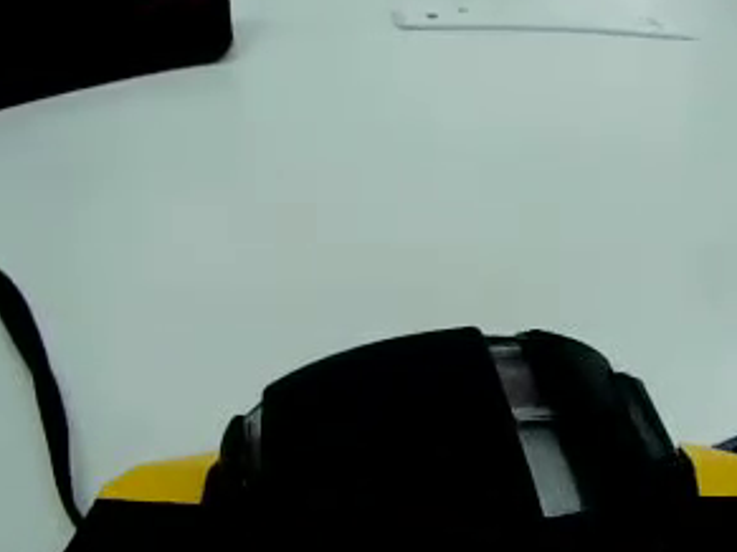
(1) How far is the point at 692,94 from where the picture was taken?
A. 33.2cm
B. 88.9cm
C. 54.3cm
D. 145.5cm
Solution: A
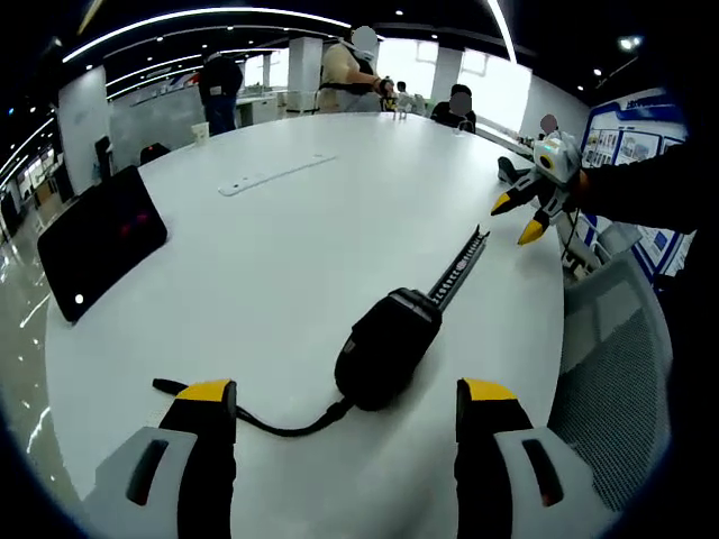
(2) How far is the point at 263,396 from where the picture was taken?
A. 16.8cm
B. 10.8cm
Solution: A
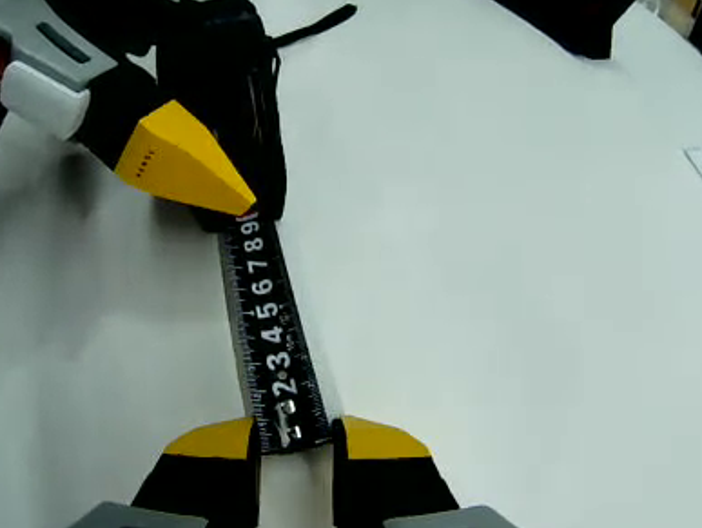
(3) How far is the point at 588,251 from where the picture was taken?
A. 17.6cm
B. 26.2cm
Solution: A
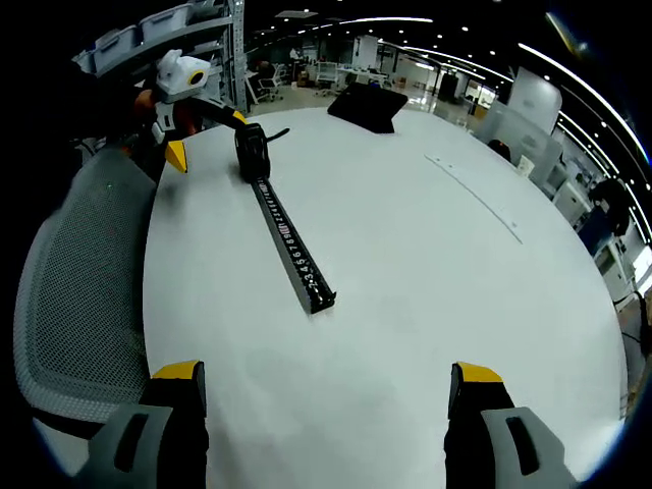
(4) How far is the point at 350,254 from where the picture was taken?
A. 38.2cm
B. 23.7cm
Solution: B
